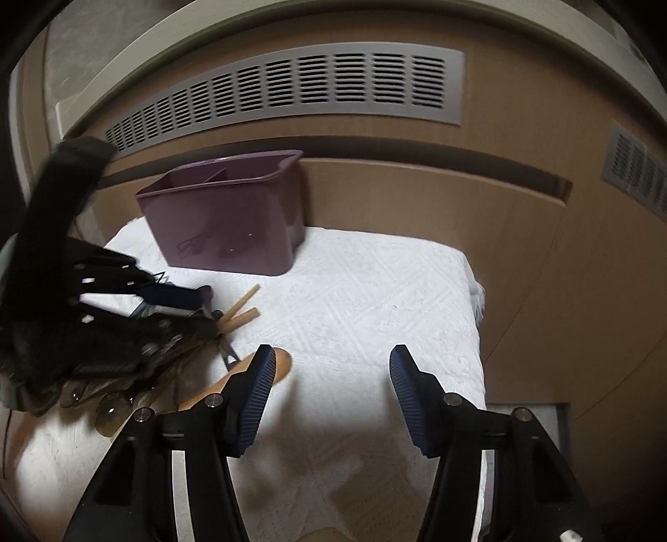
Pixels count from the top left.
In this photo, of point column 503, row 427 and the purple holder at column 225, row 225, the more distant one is the purple holder at column 225, row 225.
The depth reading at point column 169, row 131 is 25.9 centimeters.
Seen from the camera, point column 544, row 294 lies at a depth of 27.0 centimeters.
